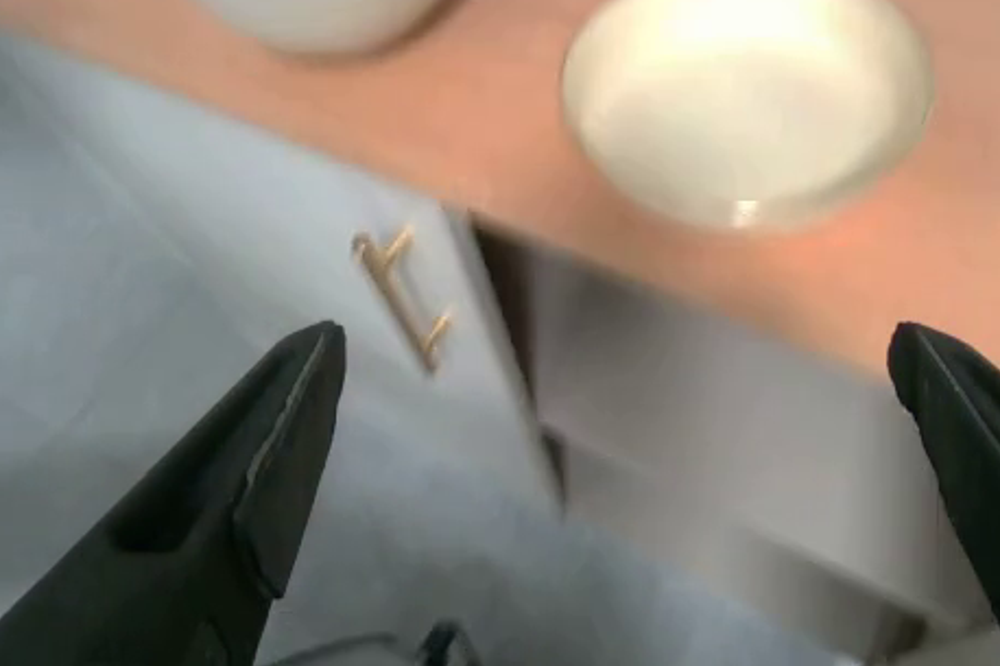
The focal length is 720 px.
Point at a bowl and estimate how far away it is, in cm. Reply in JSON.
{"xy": [750, 68], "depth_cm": 35.0}
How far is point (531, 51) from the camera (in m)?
0.369
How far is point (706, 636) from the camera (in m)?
0.912
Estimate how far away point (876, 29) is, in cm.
32.5
